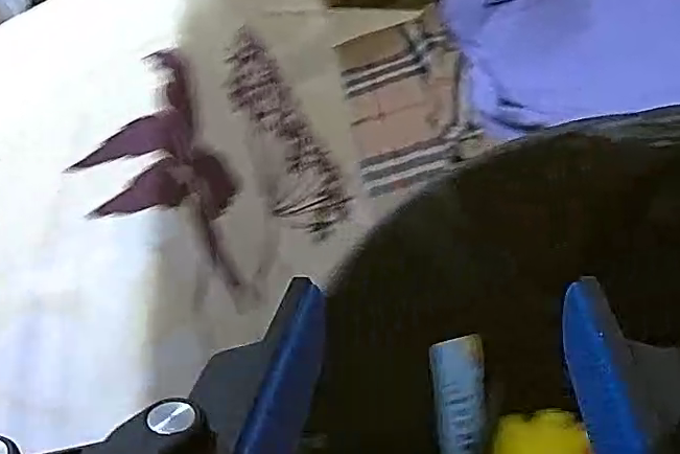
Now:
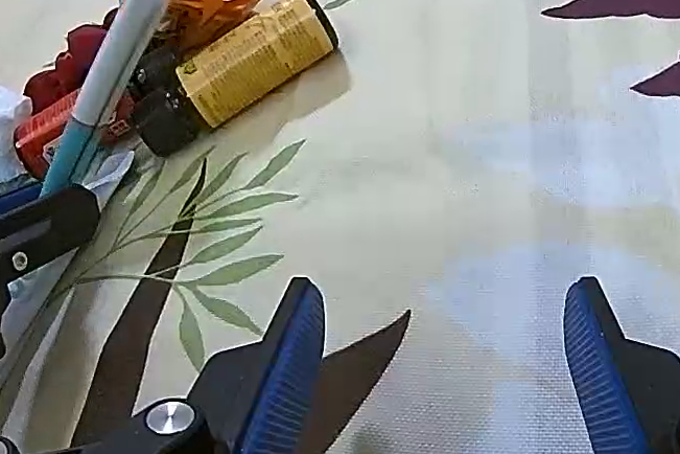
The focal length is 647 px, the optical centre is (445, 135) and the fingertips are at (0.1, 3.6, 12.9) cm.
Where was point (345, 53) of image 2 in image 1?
out of view
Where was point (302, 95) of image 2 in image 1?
out of view
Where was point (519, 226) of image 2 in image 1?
[15, 312]
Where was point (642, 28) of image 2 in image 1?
[119, 167]
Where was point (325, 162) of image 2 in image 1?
out of view
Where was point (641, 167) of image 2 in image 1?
[80, 265]
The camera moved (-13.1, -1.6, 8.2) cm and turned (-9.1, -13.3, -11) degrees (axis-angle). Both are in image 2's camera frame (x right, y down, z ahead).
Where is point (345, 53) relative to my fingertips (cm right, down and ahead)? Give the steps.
Match in image 1: out of view, so can't triangulate
Estimated depth ≈ 21.2 cm
Right of the camera = (x - centre x) × depth / focal length = (345 - 445) × 21.2 / 647 = -3.3 cm
Down from the camera = (y - centre y) × depth / focal length = (53 - 135) × 21.2 / 647 = -2.7 cm
Offset = (right, down, depth) - fingertips = (-3.3, -2.7, 21.2) - (0.1, 3.6, 12.9) = (-3.4, -6.3, 8.3) cm
Between the fingers? no
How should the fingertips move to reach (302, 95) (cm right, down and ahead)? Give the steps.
Match in image 1: out of view, so can't triangulate
Estimated depth ≈ 20.3 cm
Right of the camera = (x - centre x) × depth / focal length = (302 - 445) × 20.3 / 647 = -4.5 cm
Down from the camera = (y - centre y) × depth / focal length = (95 - 135) × 20.3 / 647 = -1.3 cm
Offset = (right, down, depth) - fingertips = (-4.5, -1.3, 20.3) - (0.1, 3.6, 12.9) = (-4.6, -4.9, 7.4) cm
Between the fingers? no
